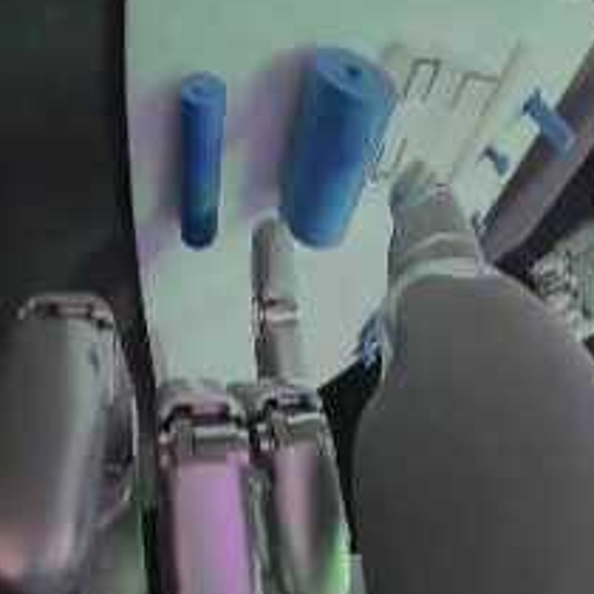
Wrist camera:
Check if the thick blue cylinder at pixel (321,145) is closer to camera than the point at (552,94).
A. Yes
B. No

A. Yes

